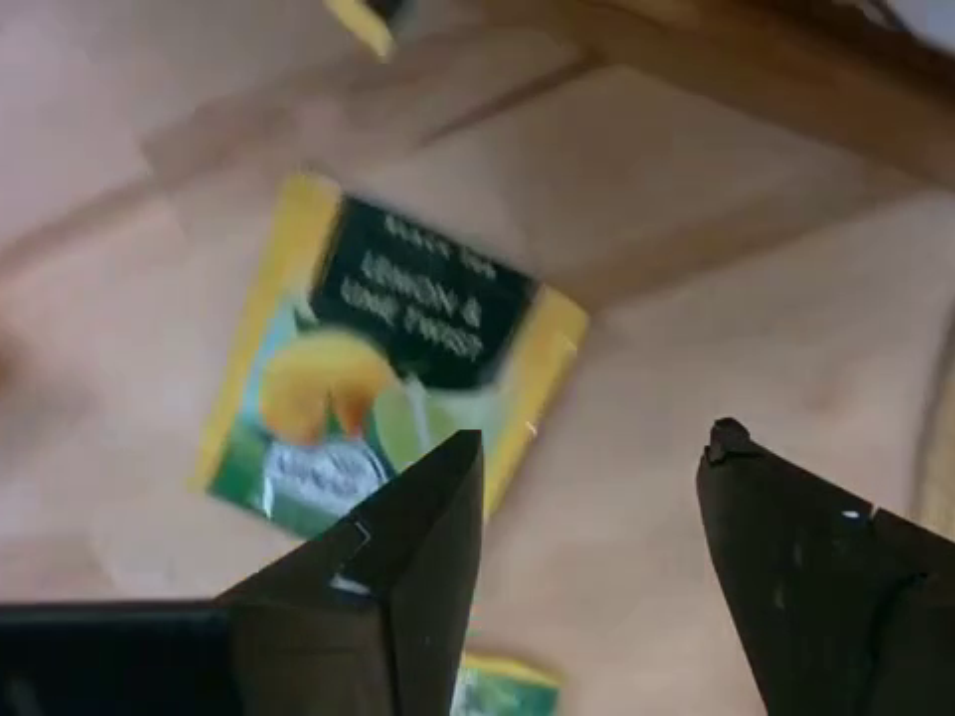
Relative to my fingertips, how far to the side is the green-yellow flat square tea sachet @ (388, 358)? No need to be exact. 4 cm to the left
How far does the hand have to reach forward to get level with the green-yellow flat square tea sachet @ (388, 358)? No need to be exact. about 3 cm
